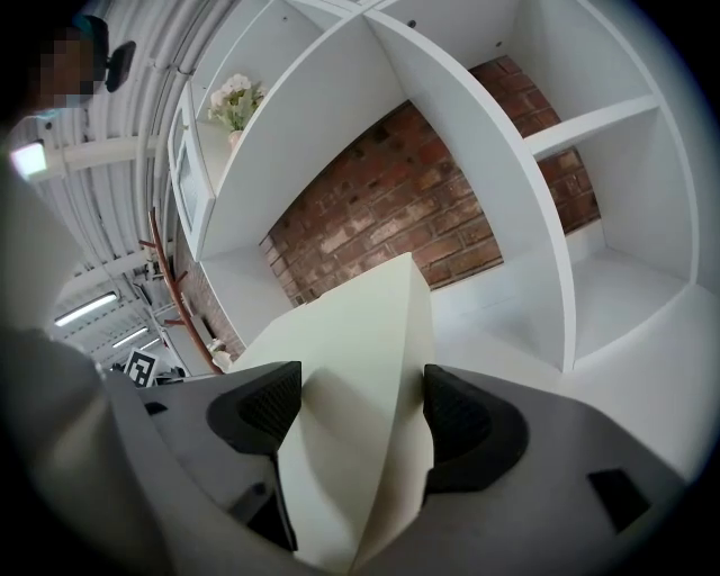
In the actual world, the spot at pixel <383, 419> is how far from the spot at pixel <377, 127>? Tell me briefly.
I'd say 574 millimetres.

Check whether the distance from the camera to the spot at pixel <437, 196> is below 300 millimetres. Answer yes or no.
no

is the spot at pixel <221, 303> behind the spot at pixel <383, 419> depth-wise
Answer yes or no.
yes

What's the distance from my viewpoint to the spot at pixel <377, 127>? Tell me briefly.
Roughly 365 millimetres.

